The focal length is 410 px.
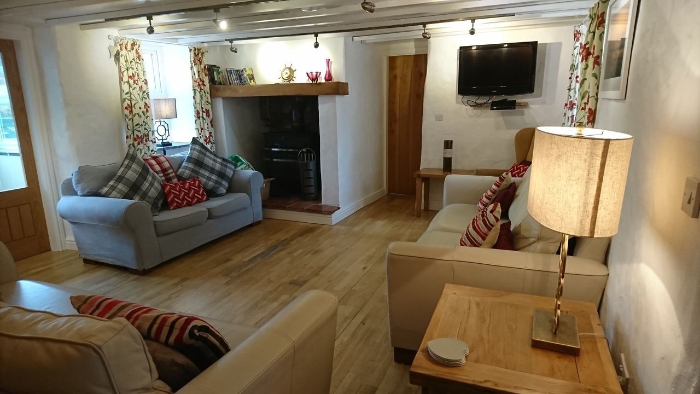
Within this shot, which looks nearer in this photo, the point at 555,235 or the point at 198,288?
the point at 555,235

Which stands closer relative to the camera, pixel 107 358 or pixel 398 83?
pixel 107 358

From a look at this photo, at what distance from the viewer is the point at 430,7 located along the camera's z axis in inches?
132

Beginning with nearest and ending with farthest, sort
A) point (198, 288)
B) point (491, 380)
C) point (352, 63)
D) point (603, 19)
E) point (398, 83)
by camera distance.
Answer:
point (491, 380) → point (603, 19) → point (198, 288) → point (352, 63) → point (398, 83)

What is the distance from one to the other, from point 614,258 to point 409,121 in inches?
170

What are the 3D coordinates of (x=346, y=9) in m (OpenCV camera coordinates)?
(-0.03, -1.58, 3.42)

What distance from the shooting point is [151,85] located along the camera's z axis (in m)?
5.05

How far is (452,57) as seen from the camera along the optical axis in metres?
4.77

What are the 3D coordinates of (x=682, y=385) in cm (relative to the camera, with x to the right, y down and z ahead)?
(83, 47, 102)

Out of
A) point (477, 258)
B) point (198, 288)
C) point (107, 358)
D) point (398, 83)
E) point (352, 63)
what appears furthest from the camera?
point (398, 83)

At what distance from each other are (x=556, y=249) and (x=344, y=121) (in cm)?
331

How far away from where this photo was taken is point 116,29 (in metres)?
4.09

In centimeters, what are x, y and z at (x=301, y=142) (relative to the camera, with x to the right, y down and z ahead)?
(-63, -72, 533)

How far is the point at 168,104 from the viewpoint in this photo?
187 inches

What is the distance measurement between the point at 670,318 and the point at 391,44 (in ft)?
16.7

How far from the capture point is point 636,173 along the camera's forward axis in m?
1.52

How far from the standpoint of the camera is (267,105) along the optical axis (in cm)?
550

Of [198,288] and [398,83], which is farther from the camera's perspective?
[398,83]

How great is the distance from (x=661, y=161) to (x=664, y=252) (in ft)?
0.94

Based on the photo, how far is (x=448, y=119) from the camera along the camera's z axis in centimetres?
495

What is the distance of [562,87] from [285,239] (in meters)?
3.39

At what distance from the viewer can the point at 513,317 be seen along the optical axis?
5.21 feet

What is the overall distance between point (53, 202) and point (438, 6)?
13.4ft
